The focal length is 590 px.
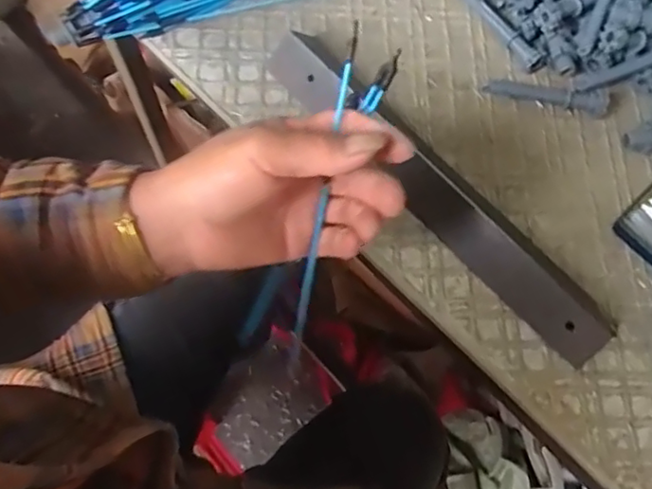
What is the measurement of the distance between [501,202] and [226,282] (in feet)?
0.87

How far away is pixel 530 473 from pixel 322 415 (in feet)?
1.47

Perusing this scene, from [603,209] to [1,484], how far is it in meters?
0.42

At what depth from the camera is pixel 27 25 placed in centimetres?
122.6

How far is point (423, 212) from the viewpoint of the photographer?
0.43 metres

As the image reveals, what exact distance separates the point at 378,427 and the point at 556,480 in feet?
1.54

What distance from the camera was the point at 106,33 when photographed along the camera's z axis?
0.45m

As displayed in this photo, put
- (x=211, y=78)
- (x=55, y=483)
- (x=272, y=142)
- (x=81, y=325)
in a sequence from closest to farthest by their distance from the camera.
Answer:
1. (x=55, y=483)
2. (x=272, y=142)
3. (x=211, y=78)
4. (x=81, y=325)

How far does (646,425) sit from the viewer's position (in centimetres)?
38.8

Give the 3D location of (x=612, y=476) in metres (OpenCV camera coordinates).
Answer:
(0.184, 0.149, 0.377)

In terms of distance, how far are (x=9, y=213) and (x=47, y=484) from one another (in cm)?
14.7

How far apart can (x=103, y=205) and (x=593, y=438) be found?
334 millimetres

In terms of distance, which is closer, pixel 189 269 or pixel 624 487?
pixel 189 269

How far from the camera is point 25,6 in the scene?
119.0 cm

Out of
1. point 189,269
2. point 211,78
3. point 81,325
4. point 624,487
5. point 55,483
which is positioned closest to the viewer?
point 55,483

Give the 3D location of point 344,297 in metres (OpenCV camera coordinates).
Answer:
(0.037, 0.106, 1.188)

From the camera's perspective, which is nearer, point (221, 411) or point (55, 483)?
point (55, 483)

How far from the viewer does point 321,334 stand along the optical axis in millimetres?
1152

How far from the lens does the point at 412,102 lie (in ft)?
1.53

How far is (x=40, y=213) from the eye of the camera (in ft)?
1.01

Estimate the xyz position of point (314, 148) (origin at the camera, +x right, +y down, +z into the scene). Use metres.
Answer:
(-0.006, -0.047, 0.284)

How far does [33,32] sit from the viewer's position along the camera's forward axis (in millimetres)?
1230

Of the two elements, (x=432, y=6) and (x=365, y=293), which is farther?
(x=365, y=293)
